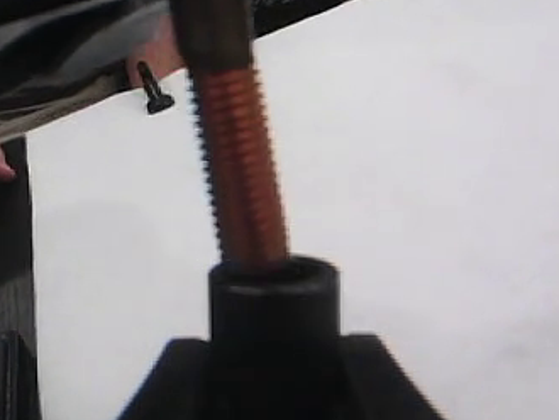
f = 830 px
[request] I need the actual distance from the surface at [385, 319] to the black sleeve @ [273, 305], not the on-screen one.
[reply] I'd say 11.6 inches.
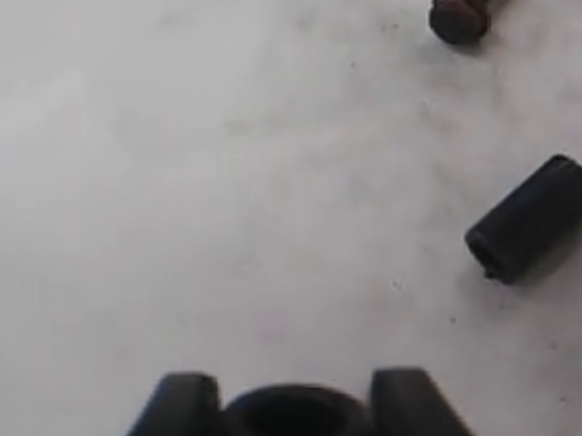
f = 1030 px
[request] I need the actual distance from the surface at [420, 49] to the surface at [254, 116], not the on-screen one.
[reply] I'd say 2.3 inches.
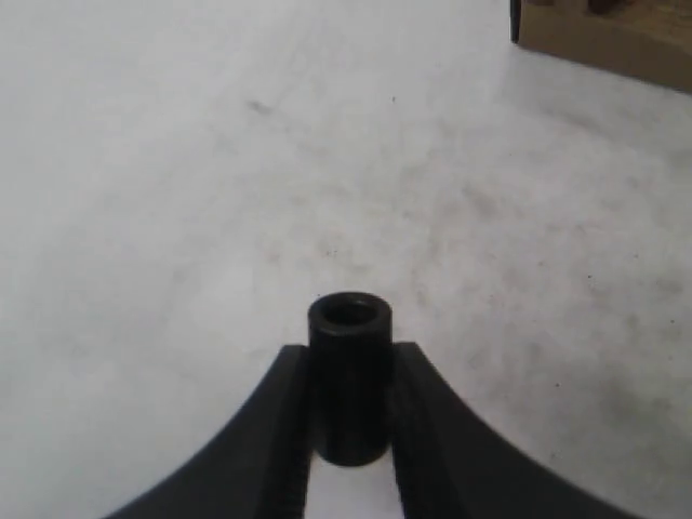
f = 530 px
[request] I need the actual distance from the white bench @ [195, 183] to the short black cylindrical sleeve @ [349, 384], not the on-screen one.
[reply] I'd say 7.9 inches.
